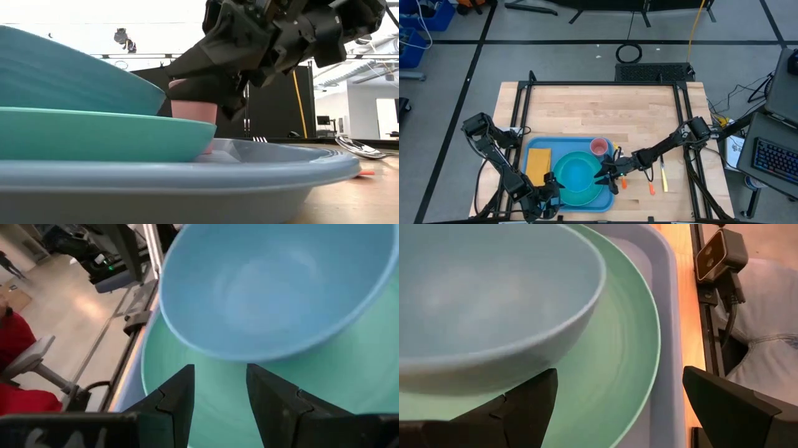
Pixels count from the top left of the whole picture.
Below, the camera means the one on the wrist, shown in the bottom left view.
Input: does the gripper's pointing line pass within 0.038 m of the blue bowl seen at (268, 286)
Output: no
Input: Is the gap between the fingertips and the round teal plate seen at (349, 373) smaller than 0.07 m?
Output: no
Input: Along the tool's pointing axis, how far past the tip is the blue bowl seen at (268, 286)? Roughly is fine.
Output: around 0.10 m
